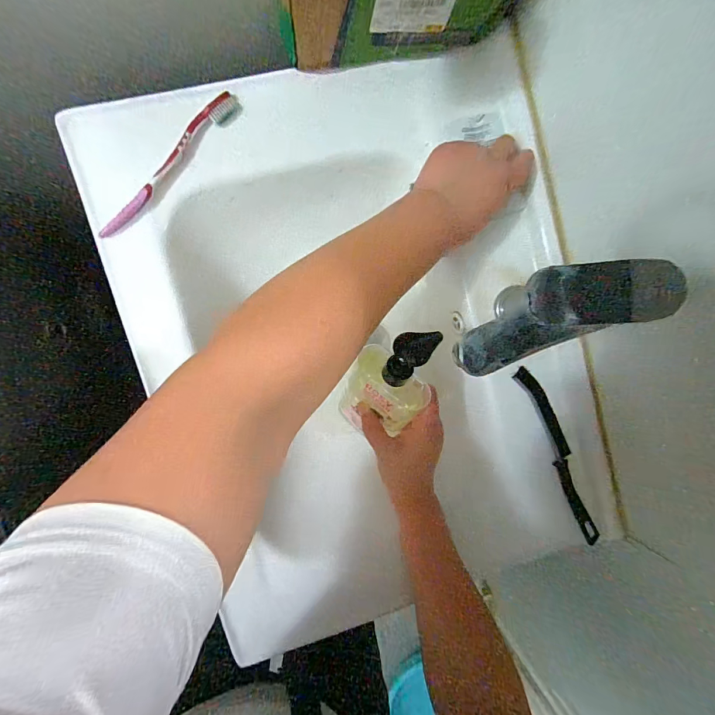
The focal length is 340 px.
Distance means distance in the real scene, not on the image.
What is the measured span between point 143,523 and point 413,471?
30.1cm

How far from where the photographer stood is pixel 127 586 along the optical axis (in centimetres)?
11.3

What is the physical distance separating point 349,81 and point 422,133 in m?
0.094

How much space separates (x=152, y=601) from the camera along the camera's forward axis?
0.384 feet

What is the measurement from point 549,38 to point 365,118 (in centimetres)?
18.8

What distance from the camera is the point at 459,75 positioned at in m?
0.366

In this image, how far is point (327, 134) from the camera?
15.02 inches

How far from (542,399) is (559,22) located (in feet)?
1.234

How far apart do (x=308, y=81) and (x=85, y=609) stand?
1.442 feet

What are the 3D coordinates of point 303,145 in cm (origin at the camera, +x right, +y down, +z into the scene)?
(-6.0, -23.6, 38.1)

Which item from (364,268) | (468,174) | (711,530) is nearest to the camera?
(364,268)

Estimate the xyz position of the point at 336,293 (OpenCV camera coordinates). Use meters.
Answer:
(-0.014, -0.042, 0.227)

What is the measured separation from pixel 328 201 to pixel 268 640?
0.493 m

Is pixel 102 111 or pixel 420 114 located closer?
pixel 102 111

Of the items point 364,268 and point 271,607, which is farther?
point 271,607

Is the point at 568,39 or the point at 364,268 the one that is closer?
the point at 364,268

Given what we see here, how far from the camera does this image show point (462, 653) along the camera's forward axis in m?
0.333

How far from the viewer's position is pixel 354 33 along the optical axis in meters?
0.319

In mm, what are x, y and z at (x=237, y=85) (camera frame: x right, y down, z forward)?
(-119, -270, 341)

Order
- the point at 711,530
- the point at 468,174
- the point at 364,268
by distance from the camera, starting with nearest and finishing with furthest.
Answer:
1. the point at 364,268
2. the point at 468,174
3. the point at 711,530

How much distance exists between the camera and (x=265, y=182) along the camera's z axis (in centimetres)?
38.5

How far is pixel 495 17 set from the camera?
1.129ft

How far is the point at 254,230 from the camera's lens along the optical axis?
39.8 centimetres
